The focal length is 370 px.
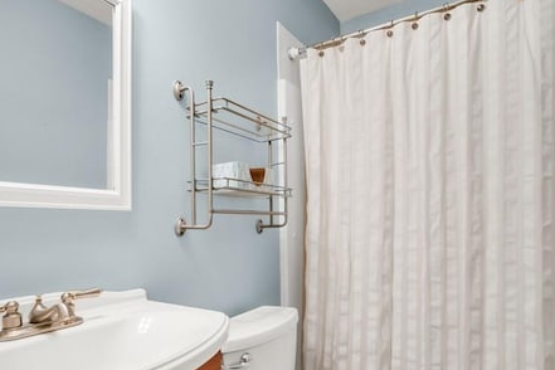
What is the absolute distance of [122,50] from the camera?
3.35ft

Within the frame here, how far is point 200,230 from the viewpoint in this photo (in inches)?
49.4

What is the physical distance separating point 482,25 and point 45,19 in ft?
4.94

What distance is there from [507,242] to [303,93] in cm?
109

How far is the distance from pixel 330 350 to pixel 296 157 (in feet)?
3.12

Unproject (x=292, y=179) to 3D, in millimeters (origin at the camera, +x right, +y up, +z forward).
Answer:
(68, 21, 1849)

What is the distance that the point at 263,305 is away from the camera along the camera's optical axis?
5.21ft

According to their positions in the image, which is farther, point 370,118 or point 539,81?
point 370,118

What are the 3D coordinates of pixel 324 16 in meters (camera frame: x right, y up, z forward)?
(0.26, 0.98, 2.30)

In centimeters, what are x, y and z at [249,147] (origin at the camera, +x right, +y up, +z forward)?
(-12, 15, 157)

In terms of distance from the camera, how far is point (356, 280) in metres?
1.65

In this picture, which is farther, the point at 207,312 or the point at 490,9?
the point at 490,9

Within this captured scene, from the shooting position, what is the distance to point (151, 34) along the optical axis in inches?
44.7

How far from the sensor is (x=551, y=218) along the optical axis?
1381 mm

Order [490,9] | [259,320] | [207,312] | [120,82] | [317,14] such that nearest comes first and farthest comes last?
[207,312] → [120,82] → [259,320] → [490,9] → [317,14]

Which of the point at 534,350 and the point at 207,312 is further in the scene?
the point at 534,350

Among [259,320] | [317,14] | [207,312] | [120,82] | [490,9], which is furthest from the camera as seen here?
[317,14]

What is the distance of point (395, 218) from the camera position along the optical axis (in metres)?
1.61

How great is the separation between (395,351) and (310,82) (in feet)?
4.25

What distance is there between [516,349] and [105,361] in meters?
1.40

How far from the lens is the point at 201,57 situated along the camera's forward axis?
1.33 meters

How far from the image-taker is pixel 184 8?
127cm

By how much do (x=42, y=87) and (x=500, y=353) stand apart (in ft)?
5.61
